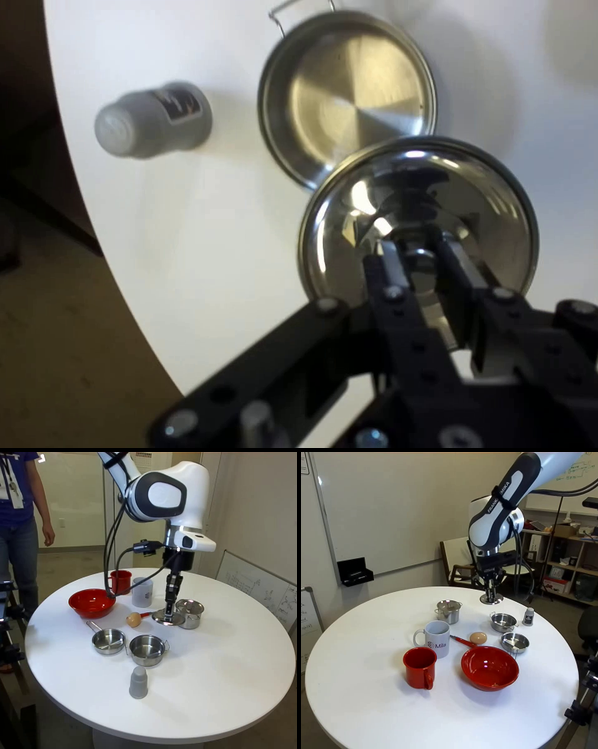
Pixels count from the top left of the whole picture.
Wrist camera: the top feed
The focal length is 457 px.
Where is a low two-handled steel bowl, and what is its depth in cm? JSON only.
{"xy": [347, 93], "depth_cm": 25.9}
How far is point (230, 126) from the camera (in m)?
0.310
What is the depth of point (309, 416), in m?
0.111
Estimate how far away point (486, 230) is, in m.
0.172
